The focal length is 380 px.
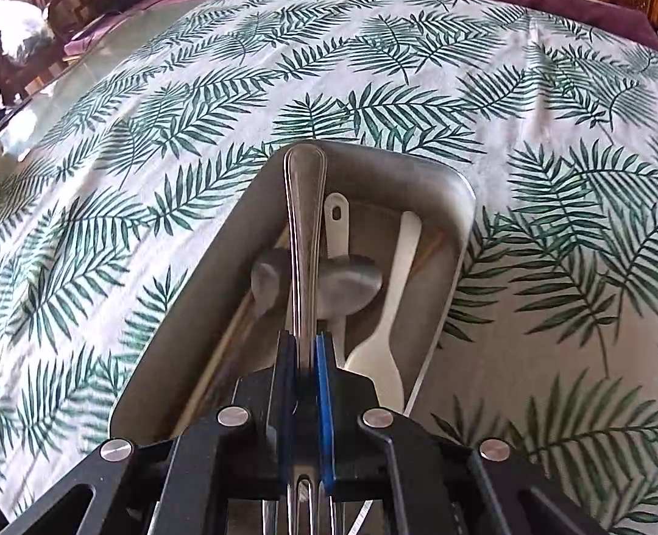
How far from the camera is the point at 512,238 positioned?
22.5 cm

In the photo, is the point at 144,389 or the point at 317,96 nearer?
the point at 144,389

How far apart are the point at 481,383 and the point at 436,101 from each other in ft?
0.795

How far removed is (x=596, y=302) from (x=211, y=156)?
0.320 m

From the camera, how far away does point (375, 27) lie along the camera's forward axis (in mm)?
397

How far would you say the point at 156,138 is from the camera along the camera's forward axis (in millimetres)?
343

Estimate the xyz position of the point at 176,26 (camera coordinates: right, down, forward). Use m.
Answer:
(-0.266, -0.430, 0.530)

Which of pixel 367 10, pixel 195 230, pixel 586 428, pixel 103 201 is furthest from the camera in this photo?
pixel 367 10

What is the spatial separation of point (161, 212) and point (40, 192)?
0.214 meters

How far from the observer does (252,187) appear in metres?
0.205

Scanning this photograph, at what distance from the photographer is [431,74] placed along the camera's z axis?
32.6cm

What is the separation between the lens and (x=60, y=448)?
0.190 metres

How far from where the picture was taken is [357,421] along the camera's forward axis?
83 millimetres

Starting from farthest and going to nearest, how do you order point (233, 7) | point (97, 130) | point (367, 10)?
1. point (233, 7)
2. point (367, 10)
3. point (97, 130)

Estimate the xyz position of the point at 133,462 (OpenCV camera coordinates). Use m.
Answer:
(-0.040, 0.042, 0.063)

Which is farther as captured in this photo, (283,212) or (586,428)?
(283,212)

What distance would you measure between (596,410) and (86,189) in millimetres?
455

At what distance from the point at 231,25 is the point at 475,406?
579mm

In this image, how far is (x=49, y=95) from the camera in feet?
1.685

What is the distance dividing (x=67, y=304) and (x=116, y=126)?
233 millimetres

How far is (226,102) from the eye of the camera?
13.74 inches

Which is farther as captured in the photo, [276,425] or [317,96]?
[317,96]

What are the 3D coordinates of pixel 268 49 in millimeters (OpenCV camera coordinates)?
(-72, -271, 406)
